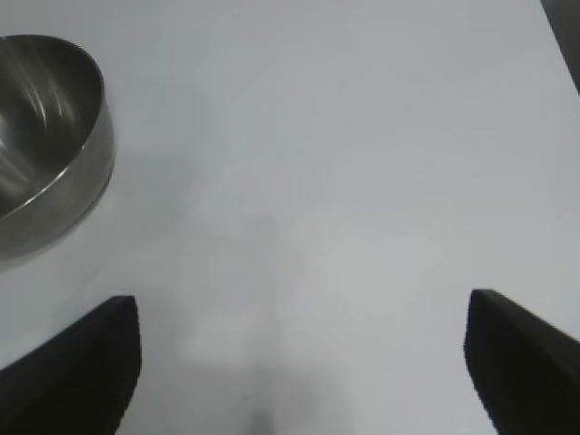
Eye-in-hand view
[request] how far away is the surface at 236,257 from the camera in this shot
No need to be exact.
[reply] 15 in
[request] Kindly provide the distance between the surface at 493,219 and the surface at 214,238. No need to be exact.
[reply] 9 in
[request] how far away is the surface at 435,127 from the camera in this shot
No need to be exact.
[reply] 17 in
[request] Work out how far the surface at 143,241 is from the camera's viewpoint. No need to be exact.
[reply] 15 in
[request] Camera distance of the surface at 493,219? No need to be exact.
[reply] 15 in
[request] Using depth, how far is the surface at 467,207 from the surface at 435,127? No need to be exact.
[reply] 4 in
